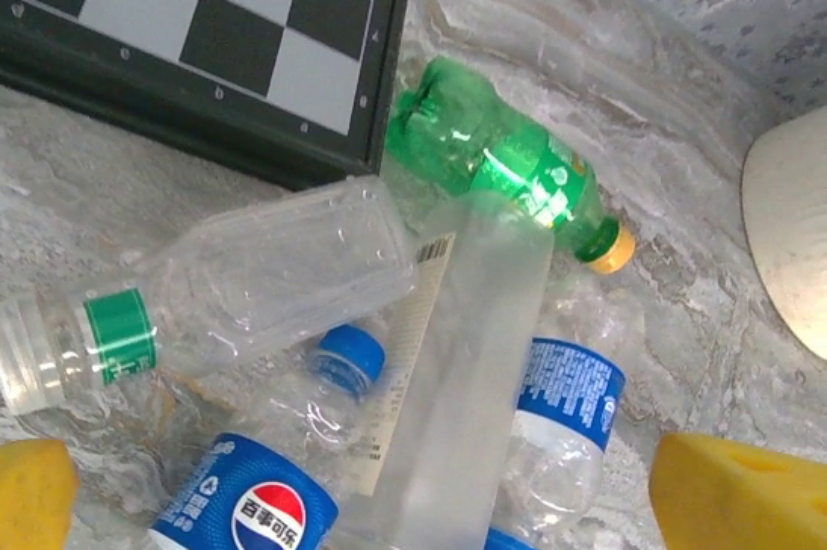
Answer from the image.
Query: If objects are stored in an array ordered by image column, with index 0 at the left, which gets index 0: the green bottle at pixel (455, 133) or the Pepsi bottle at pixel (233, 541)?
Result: the Pepsi bottle
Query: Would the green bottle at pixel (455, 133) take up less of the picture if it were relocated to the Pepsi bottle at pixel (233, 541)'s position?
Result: no
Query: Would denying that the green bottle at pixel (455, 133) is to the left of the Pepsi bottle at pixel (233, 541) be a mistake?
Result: no
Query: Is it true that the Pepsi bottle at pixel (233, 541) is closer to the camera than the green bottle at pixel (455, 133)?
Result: yes
